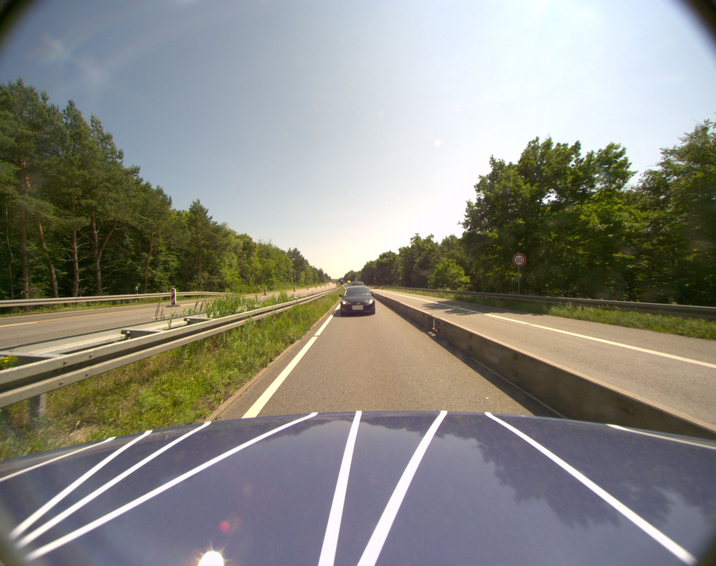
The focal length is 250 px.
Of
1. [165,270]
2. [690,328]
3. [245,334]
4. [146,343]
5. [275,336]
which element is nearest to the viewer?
[146,343]

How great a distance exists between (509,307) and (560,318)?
3632mm

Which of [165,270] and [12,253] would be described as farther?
[165,270]

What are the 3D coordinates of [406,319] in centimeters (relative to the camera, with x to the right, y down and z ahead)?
(214, 152, 1148)

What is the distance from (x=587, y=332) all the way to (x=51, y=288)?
1373 inches

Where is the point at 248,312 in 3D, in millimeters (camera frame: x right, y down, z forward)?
(-2956, 716, 6682)

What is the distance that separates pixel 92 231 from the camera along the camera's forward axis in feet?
77.5

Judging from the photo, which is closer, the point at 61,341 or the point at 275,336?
the point at 275,336

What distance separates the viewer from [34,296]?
18.0 m

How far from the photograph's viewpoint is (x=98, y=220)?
2389 cm

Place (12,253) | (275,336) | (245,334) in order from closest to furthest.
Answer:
(245,334)
(275,336)
(12,253)

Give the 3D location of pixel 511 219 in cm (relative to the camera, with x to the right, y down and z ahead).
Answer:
(966, -421, 1600)

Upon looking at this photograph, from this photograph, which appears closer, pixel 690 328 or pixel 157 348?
pixel 157 348

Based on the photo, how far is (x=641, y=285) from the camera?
17212 mm

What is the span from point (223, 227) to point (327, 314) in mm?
31745

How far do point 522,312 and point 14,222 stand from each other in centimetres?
3325

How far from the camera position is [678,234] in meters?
15.8

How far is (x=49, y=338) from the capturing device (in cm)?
711

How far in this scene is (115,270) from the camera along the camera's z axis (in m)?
22.4

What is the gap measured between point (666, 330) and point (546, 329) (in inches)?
108

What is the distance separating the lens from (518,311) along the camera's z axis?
42.5ft

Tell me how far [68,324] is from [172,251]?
2376 centimetres

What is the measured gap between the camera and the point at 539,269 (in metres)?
14.8
